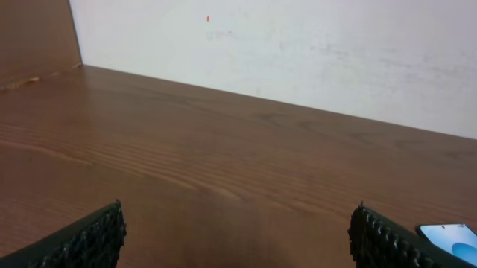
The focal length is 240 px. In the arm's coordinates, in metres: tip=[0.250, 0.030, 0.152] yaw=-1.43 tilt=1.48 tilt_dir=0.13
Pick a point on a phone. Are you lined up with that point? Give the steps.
Phone: at (452, 237)
Going straight down, the gripper lands: below the picture
Gap right in the picture ≈ 0.287 m
Gap up in the picture ≈ 0.125 m
Picture right, in the arm's axes = (cos(yaw), sin(yaw)) = (cos(-1.43), sin(-1.43)) = (0.140, -0.990)
Picture up, in the arm's axes = (-sin(yaw), cos(yaw)) = (0.990, 0.140)
Move = gap right × picture right + gap up × picture up = 0.287 × (0.140, -0.990) + 0.125 × (0.990, 0.140) = (0.164, -0.267) m
Goal = tip + move = (0.250, 0.030) + (0.164, -0.267) = (0.414, -0.237) m
Length of the move = √(0.164² + (-0.267)²) = 0.313 m
Lined up (within 0.02 m)? 0.313 ≥ 0.02, so no
